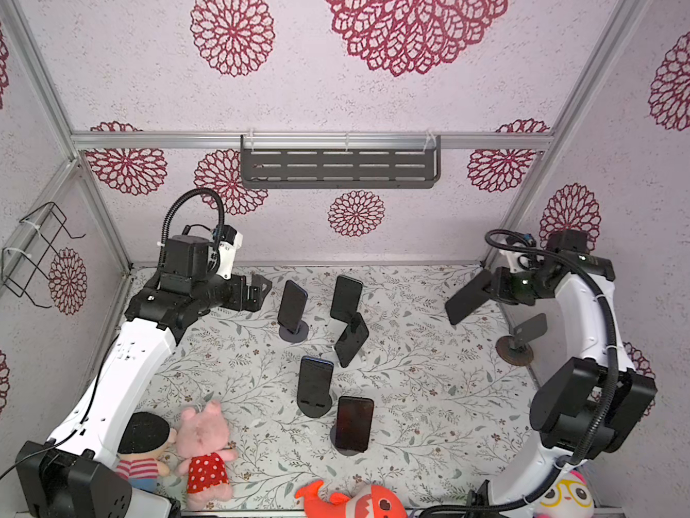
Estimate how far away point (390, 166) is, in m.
0.958
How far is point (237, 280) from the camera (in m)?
0.669
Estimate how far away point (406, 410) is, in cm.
92.9
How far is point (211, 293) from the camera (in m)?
0.637
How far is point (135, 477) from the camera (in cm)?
76.2
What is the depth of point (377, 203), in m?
1.124
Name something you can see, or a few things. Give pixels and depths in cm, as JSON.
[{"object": "black slab phone stand", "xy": [312, 400], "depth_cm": 88.9}, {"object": "black folding phone stand", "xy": [347, 345], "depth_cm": 110.4}, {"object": "pink pig plush toy", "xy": [203, 431], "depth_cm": 81.7}, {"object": "dark round phone stand", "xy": [349, 452], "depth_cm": 84.6}, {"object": "black phone reddish screen", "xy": [354, 418], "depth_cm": 79.0}]
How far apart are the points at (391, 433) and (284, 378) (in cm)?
29.0
